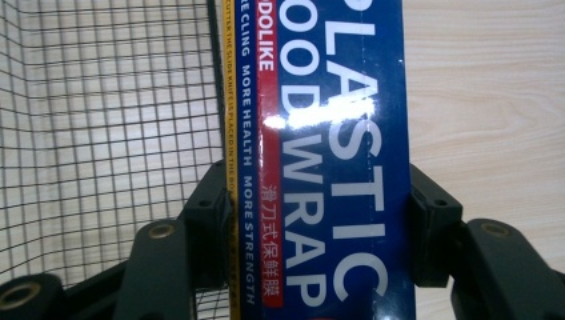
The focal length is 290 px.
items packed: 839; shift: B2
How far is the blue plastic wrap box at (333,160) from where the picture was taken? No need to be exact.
about 0.08 m
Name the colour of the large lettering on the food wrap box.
white
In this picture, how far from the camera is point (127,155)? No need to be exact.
about 0.23 m
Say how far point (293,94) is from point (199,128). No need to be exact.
about 0.17 m
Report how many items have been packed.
839 items
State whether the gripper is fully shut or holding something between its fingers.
partly open, holding a box
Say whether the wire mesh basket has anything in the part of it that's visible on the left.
no, it looks empty
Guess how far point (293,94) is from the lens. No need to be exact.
about 0.07 m
